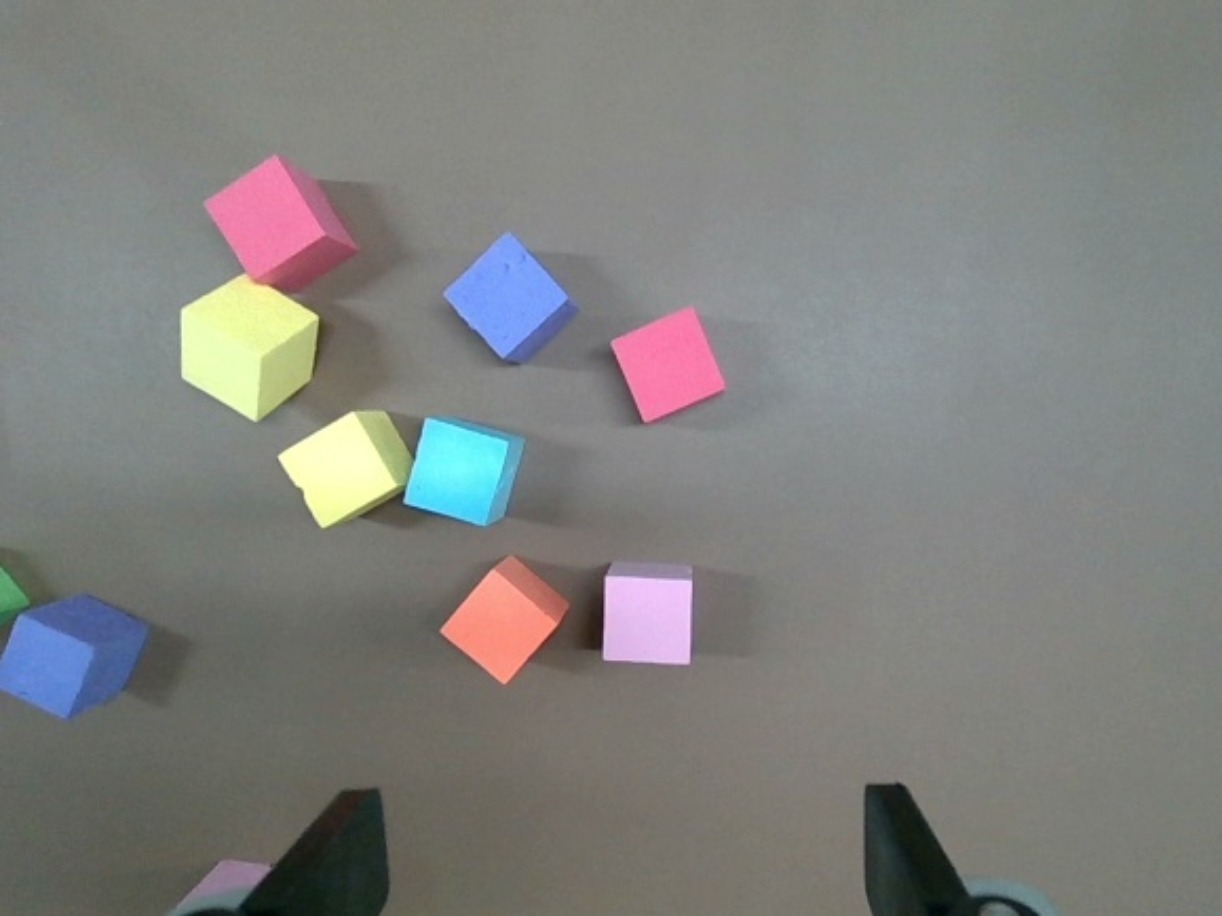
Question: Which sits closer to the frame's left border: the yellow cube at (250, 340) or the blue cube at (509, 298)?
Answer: the yellow cube

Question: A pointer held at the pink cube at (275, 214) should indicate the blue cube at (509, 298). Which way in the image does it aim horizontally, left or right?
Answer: right

